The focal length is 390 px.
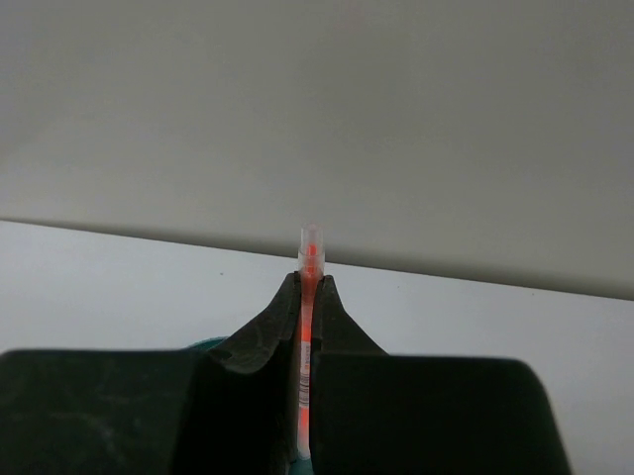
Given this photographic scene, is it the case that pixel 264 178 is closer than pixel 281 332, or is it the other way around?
pixel 281 332

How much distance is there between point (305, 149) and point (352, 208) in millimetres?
78

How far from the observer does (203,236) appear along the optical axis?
0.475 meters

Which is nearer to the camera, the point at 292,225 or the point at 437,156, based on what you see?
the point at 437,156

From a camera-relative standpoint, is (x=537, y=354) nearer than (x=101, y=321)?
Yes

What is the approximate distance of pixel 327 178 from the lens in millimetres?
341

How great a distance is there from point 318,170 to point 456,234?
14.2 cm

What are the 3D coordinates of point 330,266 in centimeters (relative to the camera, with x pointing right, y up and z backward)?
(0.5, -3.6, -43.7)

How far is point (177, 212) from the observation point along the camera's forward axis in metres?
0.443

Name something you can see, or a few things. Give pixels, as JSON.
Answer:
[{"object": "thin orange pen", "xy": [310, 251]}]

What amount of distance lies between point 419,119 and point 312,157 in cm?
9.5

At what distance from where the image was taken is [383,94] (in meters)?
0.258

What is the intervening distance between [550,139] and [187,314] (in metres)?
0.376

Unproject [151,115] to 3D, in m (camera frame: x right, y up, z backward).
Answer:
(-0.146, 0.100, -0.324)

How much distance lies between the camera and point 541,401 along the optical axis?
0.032m

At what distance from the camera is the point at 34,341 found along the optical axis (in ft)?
1.408

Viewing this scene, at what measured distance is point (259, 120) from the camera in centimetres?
30.2

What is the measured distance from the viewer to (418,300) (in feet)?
1.305
